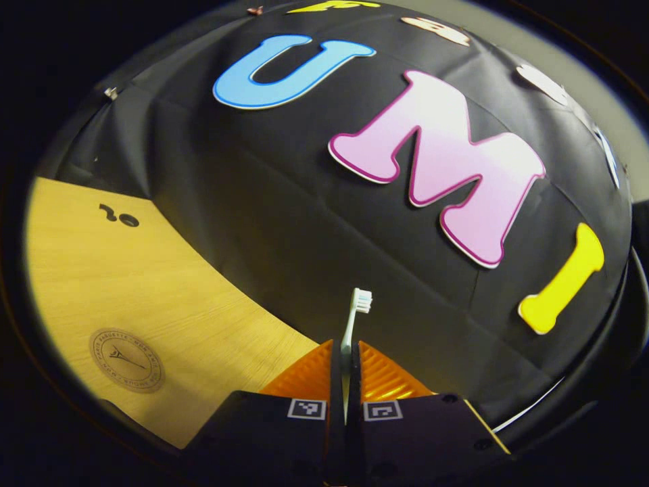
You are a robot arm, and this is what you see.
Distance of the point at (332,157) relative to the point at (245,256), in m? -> Approximately 0.257 meters.
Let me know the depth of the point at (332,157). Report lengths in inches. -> 12.3 inches or so.
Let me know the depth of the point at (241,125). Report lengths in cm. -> That's 33.4 centimeters.
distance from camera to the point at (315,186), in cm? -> About 32.7 centimeters.
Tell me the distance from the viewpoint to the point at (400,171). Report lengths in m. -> Around 0.297 meters.
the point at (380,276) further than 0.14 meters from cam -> yes
